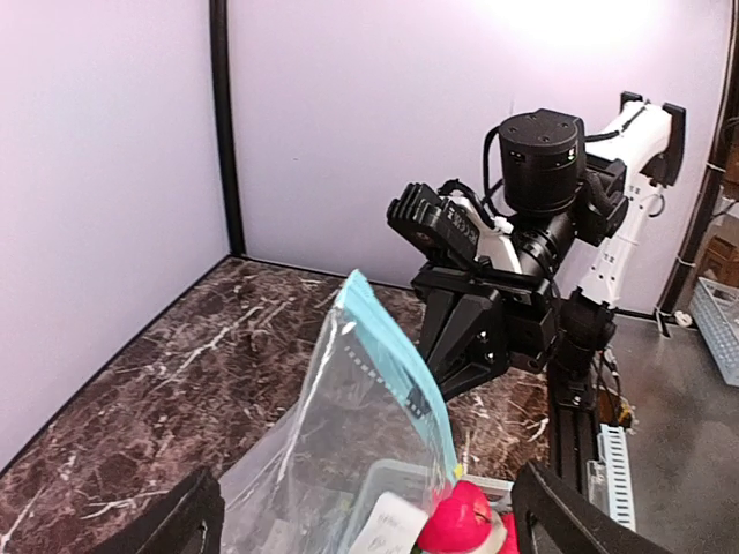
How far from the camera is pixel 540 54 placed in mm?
553

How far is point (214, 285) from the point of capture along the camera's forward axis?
0.80 m

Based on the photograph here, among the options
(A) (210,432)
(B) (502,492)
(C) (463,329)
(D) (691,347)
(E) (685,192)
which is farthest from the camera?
(D) (691,347)

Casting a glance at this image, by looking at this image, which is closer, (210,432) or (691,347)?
(210,432)

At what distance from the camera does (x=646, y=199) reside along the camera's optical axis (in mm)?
432

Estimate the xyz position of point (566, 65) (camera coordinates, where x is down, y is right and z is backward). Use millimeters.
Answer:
(-364, 353, -545)

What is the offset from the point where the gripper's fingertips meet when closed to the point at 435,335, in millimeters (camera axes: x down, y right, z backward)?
(-19, 44, -146)

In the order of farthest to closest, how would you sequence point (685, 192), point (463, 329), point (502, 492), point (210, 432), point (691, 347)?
1. point (691, 347)
2. point (685, 192)
3. point (210, 432)
4. point (502, 492)
5. point (463, 329)

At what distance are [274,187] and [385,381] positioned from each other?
76.9 centimetres

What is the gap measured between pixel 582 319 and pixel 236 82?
811 mm

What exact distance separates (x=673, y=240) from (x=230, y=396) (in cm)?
86.7

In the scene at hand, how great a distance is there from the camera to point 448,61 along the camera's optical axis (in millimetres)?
616

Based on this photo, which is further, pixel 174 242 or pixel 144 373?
pixel 174 242

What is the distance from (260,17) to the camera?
0.67 metres

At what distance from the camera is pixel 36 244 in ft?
1.46

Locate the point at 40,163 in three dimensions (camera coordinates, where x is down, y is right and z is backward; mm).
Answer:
(-167, -459, -426)

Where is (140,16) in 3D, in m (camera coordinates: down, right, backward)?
(-0.459, -0.384, -0.513)

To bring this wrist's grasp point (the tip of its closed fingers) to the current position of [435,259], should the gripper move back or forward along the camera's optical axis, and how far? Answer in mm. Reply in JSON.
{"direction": "forward", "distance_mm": 139}

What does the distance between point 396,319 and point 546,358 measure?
485 mm

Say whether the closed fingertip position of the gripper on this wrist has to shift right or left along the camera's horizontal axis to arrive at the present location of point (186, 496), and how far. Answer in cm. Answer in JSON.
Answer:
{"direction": "left", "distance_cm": 4.1}

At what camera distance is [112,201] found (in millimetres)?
578

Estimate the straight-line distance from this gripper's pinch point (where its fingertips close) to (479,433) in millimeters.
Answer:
466

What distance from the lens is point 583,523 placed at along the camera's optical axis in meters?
0.06

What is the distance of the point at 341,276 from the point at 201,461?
544 millimetres

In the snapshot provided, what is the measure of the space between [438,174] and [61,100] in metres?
0.67

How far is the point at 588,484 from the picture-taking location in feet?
1.34

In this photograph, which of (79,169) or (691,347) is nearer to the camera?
(79,169)
